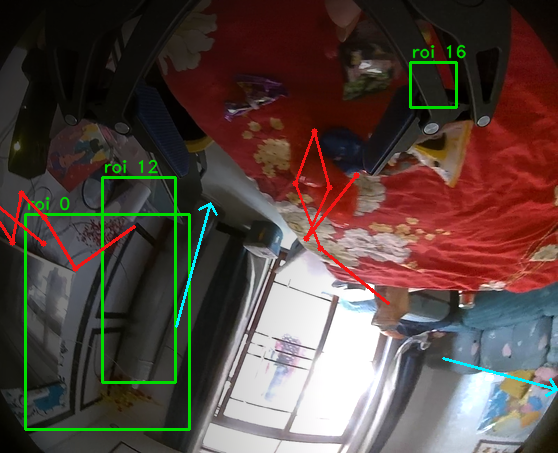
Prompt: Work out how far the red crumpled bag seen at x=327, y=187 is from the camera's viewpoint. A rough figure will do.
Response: 22 cm

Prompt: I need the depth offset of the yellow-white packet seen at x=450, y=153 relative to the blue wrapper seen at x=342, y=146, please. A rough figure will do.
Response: -6 cm

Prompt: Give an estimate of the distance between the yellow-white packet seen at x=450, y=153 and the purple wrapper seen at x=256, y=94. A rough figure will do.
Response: 21 cm

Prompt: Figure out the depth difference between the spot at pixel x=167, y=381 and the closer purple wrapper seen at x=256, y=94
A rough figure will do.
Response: 130 cm

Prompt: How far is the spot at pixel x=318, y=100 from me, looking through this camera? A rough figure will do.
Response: 20 cm

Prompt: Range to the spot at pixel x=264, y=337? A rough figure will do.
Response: 212 cm

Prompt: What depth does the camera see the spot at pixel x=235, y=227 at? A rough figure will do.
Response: 219 cm

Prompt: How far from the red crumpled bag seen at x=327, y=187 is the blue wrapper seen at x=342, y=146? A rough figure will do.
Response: 5 cm

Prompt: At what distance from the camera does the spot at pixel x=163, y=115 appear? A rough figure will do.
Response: 7 cm

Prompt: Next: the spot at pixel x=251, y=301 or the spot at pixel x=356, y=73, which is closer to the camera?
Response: the spot at pixel x=356, y=73

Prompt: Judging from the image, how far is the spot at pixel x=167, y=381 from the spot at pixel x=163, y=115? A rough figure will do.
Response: 232 cm

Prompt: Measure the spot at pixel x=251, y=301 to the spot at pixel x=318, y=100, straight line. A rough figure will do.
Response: 196 cm

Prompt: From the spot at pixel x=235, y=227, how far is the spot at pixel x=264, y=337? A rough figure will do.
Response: 123 cm

